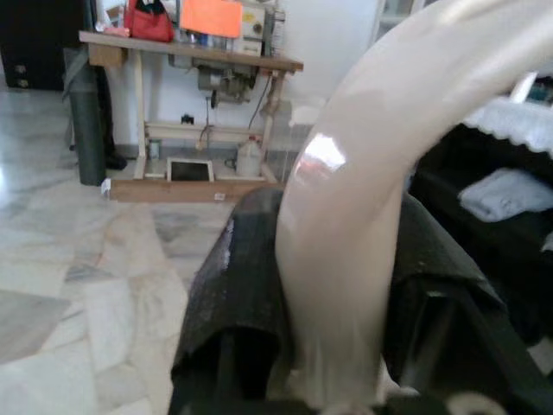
does the spot at column 139, row 305 sit further than 50 centimeters away from the lens
True or false? true
What's the distance from my viewpoint to the spot at column 522, row 129, in centimeters? Tell me briefly. Close to 103.3 centimeters.
How much distance separates the camera from the spot at column 133, row 326, in centimeters? Tell me briefly. Approximately 102.0 centimeters.
I'd like to know which is nearer the camera: the spot at column 354, row 385 or the spot at column 125, row 373. Answer in a sentence. The spot at column 354, row 385 is nearer the lens.
From the camera, how far is the spot at column 341, row 322, in centimeters? Answer in a sentence. I'd say 6.2 centimeters.
Tell me how far into the scene the spot at column 155, row 288 sits, measured from the camera. (Unit: centimeters) Answer in a sentence. It's 117.1 centimeters away.
What is the direct line distance between the spot at column 139, row 305 and the spot at column 522, row 129, in centimeters? Tell me briefly. About 127.2 centimeters apart.
